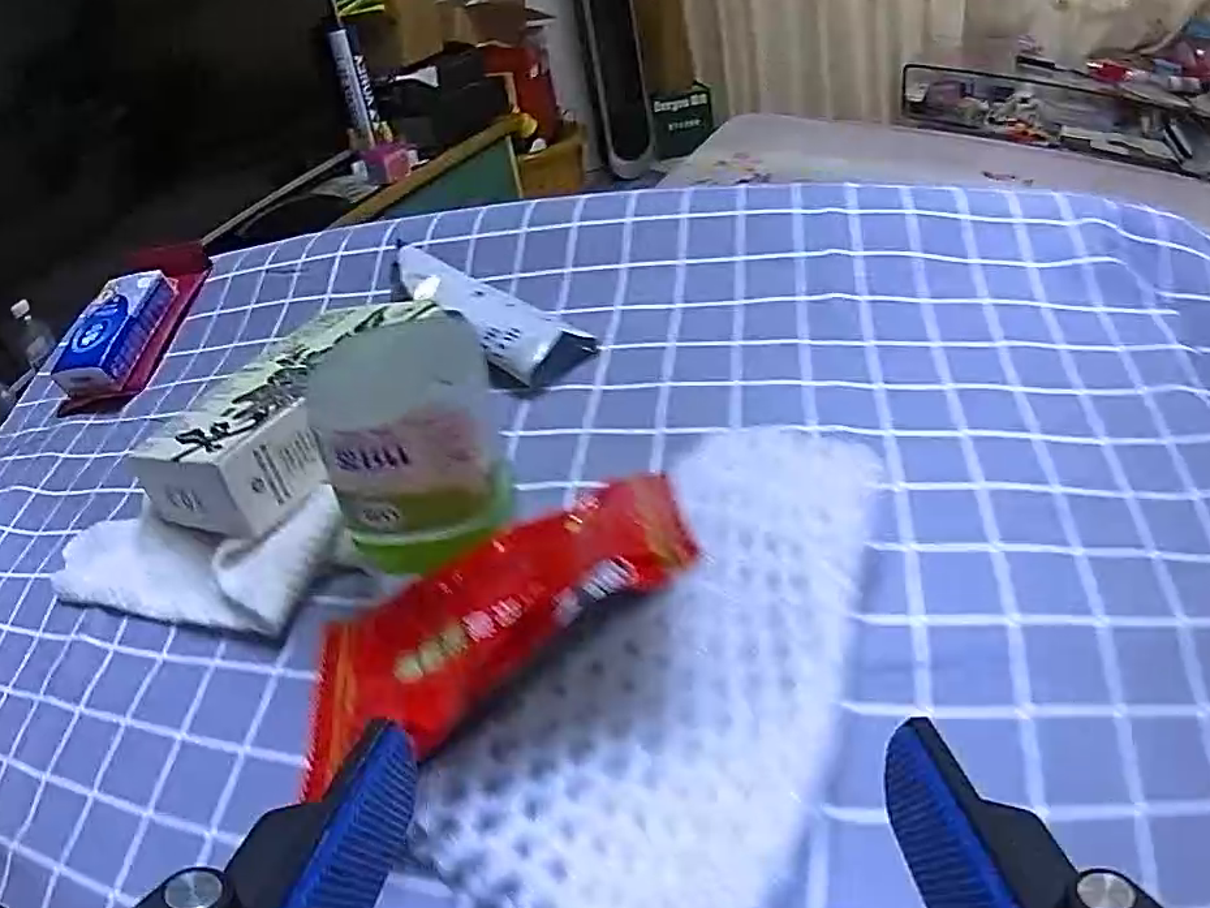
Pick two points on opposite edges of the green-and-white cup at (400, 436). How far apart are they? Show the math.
Real size ≈ 4.7 cm
Opposite edges: (325, 464), (495, 402)
Size in the image = sqrt((495 - 325)^2 + (464 - 402)^2) = 181 px
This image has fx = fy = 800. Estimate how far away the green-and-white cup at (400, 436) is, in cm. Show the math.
Distance = focal length * real size / size in the image = 800 * 4.7 / 181 = 20.8 cm
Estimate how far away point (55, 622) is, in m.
0.25
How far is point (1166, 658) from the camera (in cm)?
18.2
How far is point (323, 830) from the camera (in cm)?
8.3
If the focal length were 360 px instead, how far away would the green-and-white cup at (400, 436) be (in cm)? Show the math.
Distance = focal length * real size / size in the image = 360 * 4.7 / 181 = 9.3 cm
